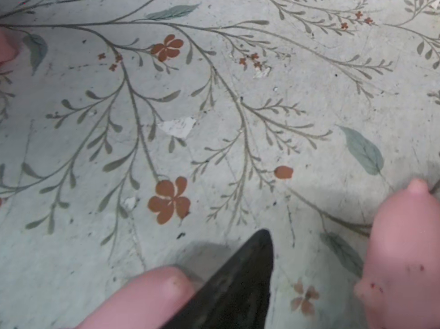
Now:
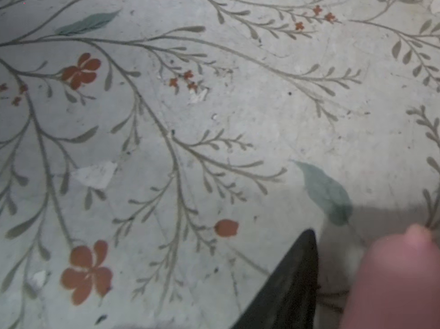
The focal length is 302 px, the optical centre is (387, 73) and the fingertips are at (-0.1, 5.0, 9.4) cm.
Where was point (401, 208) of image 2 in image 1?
[421, 165]
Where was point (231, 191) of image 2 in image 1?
[288, 145]
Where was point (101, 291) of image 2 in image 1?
[181, 215]
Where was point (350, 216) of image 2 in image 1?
[381, 168]
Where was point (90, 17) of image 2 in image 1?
[175, 7]
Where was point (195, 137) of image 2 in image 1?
[259, 103]
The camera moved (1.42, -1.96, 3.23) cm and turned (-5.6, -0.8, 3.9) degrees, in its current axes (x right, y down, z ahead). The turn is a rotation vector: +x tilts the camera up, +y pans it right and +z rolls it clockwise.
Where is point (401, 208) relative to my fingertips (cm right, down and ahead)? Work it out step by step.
Same point in image 1: (421, 165)
Lens distortion: small
Corrected for the turn = (421, 165) rotated by (5.6, 0.8, -3.9) degrees = (429, 131)
Shift in y = 131 - 208 = -77 px
Pixels from centre = 131 - 73 = 58 px
Depth = (focal length * move down - pixels from centre * move ahead) / shift = (302 * (-1.96) - 58 * 3.23) / (-77) = (-591.92 - 187.34) / (-77) = -779.26 / (-77) = 10.1 cm
Right of the camera: about 0.5 cm
Down from the camera: about 4.2 cm
Offset = (right, down, depth) - fingertips = (0.5, 4.2, 10.1) - (-0.1, 5.0, 9.4) = (0.6, -0.8, 0.7) cm
Would the fingertips close on that exact spot? maybe
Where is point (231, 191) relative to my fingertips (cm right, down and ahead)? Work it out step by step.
Same point in image 1: (288, 145)
Lens distortion: small
Corrected for the turn = (288, 145) rotated by (5.6, 0.8, -3.9) degrees = (298, 120)
Shift in y = 120 - 191 = -71 px
Pixels from centre = 120 - 73 = 47 px
Depth = (focal length * move down - pixels from centre * move ahead) / shift = (302 * (-1.96) - 47 * 3.23) / (-71) = (-591.92 - 151.81) / (-71) = -743.73 / (-71) = 10.5 cm
Right of the camera: about -5.4 cm
Down from the camera: about 3.9 cm
Offset = (right, down, depth) - fingertips = (-5.4, 3.9, 10.5) - (-0.1, 5.0, 9.4) = (-5.3, -1.1, 1.1) cm
Would the fingertips close on that exact spot? no
